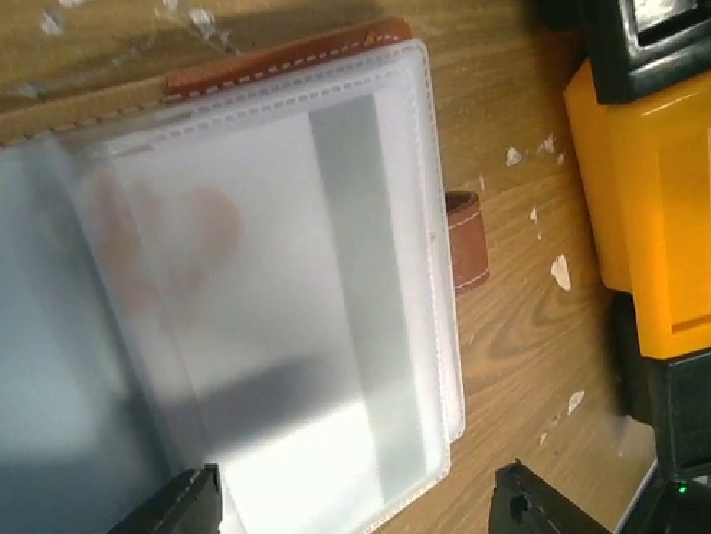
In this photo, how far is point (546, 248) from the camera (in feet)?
0.658

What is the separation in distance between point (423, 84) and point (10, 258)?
0.241 ft

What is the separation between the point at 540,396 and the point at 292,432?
0.476ft

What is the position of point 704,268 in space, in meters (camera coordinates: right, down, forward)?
(0.121, 0.001, 0.195)

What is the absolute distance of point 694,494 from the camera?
0.385m

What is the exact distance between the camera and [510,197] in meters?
0.175

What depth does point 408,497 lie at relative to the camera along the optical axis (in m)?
0.133

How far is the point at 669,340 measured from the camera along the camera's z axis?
215 millimetres

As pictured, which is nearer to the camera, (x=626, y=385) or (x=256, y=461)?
(x=256, y=461)

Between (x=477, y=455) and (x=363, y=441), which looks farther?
(x=477, y=455)

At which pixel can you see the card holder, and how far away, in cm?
[252, 278], 8.8 cm

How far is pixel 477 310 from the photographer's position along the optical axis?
0.558 feet

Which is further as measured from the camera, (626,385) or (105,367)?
(626,385)

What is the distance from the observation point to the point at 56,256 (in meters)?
0.069

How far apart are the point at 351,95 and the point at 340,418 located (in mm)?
60

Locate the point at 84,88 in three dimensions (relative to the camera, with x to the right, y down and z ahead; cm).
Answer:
(-3.8, -2.5, 7.9)

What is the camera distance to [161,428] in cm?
8.4

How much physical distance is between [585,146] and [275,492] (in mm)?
153
